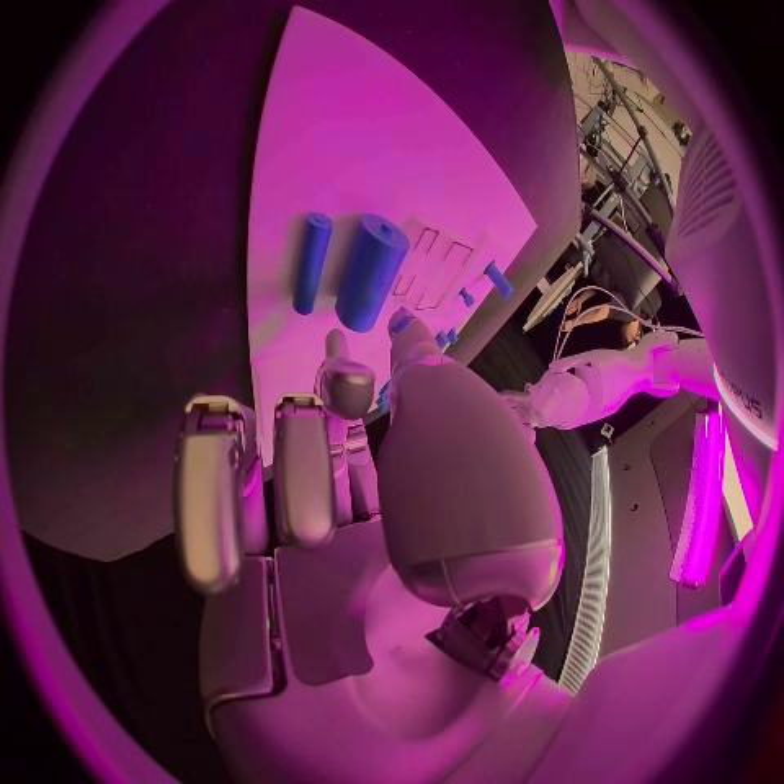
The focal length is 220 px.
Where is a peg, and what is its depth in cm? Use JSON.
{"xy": [311, 260], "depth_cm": 10.2}
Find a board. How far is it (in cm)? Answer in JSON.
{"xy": [409, 149], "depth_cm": 9.6}
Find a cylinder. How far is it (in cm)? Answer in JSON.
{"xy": [371, 270], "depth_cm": 11.5}
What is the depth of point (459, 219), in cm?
16.6
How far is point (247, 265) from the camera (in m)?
0.095
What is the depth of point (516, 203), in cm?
19.1
